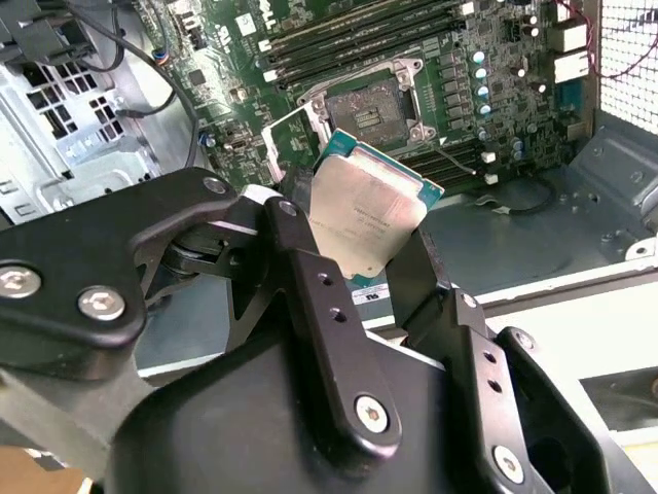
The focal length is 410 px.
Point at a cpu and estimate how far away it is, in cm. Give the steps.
Location: (365, 211)
Edge pixels: (310, 183), (406, 239)
Size in pixels = √((406 - 310)² + (239 - 183)²) = 111 px
Physical size ≈ 4.1 cm
Distance from the camera = focal length · physical size / size in pixels = 410 · 4.1 / 111 = 15.1 cm
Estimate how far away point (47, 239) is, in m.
0.065
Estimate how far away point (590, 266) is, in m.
0.242
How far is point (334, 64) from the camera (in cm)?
31.3
